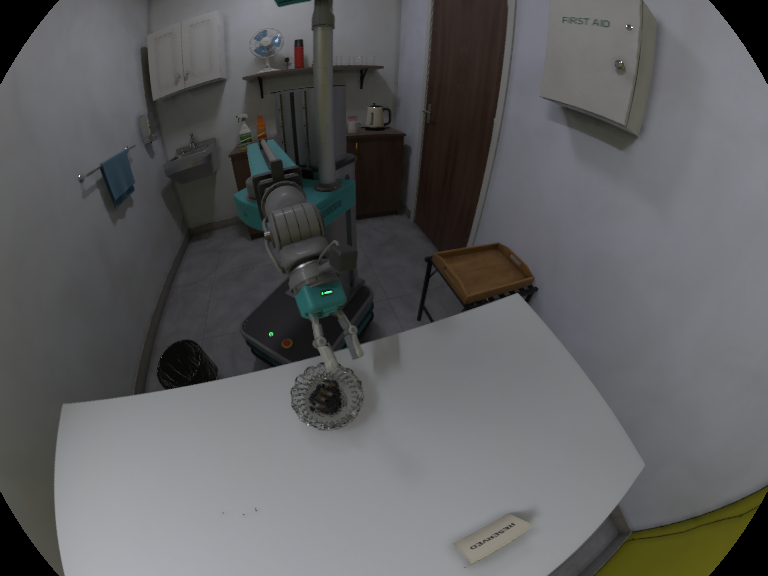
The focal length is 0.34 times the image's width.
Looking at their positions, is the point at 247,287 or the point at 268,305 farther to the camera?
the point at 247,287

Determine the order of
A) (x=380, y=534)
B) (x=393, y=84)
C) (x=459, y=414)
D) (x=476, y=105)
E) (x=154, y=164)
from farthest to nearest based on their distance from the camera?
(x=393, y=84) > (x=154, y=164) > (x=476, y=105) > (x=459, y=414) > (x=380, y=534)

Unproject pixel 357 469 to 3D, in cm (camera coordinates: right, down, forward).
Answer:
(-3.6, 25.0, 29.9)

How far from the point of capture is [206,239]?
83.23 inches

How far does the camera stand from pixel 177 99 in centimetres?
128.1

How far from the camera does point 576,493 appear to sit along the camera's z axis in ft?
0.786

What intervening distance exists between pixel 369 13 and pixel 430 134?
51.83 inches

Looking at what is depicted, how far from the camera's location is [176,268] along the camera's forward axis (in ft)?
5.771

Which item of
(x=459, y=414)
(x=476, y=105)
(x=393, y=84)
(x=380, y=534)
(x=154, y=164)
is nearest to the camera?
(x=380, y=534)

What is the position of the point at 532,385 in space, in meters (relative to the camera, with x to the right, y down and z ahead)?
(0.265, 0.174, 0.394)

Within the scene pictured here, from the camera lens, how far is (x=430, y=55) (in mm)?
1326

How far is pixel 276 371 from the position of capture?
0.404m

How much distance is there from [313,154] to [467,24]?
51.03 inches

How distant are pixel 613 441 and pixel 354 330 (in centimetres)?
51.8

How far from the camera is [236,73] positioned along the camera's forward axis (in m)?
1.371

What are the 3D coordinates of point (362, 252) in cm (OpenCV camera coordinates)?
(-16.4, -27.1, 198.3)

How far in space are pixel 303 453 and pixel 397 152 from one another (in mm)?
2170

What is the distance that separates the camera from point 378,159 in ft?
6.483

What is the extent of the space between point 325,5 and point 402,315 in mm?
1482

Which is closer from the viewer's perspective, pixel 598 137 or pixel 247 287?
pixel 598 137

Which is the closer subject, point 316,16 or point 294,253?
point 294,253

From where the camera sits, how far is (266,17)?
111.0 centimetres

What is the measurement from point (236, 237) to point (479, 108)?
219.4cm
